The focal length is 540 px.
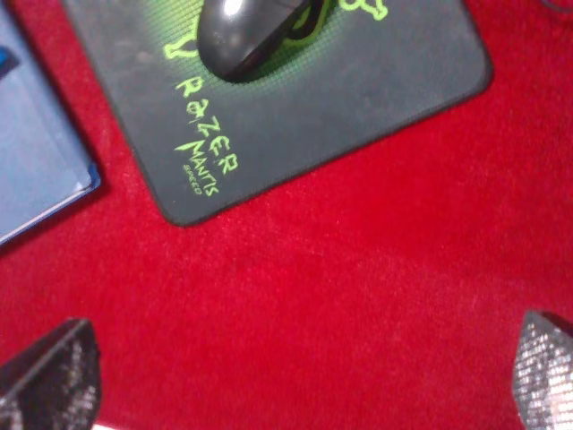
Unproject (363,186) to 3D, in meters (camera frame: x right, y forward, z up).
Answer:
(0.055, 0.373, 0.022)

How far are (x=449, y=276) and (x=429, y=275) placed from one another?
0.044 feet

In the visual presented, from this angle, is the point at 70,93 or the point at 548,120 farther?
the point at 70,93

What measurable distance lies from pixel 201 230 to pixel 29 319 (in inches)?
5.99

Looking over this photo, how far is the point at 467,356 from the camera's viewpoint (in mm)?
369

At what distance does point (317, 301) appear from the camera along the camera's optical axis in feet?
1.252

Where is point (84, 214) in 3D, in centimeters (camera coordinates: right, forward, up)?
(-14.8, 40.3, 0.3)

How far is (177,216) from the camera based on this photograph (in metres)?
0.390

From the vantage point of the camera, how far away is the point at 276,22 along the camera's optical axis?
342 mm

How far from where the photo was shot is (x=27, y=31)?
1.307 feet

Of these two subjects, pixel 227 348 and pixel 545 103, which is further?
pixel 227 348

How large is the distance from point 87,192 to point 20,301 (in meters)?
0.103

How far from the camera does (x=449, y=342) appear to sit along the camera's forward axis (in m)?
0.370

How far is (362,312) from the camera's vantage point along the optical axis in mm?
378

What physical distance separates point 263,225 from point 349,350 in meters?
0.107

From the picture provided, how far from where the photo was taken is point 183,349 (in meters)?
0.396

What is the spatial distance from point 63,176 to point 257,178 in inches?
5.48

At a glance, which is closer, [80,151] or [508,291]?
[508,291]

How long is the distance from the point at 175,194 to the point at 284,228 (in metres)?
0.082

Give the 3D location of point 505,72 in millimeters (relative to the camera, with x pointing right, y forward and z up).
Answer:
(144, 356, 96)

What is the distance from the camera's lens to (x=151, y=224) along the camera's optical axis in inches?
15.57
